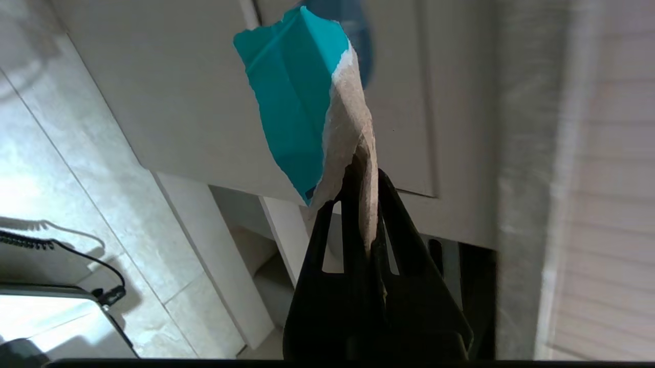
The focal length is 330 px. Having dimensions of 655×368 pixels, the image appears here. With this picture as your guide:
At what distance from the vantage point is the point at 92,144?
0.728m

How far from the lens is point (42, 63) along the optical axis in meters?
0.650

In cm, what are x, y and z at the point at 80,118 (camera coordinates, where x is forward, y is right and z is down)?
(70.5, -53.4, -14.7)

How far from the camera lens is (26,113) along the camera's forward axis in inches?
25.23

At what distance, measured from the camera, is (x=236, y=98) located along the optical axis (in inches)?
15.83

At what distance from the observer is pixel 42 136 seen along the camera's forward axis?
0.662 metres

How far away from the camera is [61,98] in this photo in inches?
26.66

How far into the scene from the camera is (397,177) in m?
0.330

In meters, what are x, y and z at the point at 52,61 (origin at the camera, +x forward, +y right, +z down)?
(0.660, -0.556, -0.255)

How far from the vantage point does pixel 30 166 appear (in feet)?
2.140

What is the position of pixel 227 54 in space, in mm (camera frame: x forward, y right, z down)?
(366, -112, -148)

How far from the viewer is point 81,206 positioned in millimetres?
724
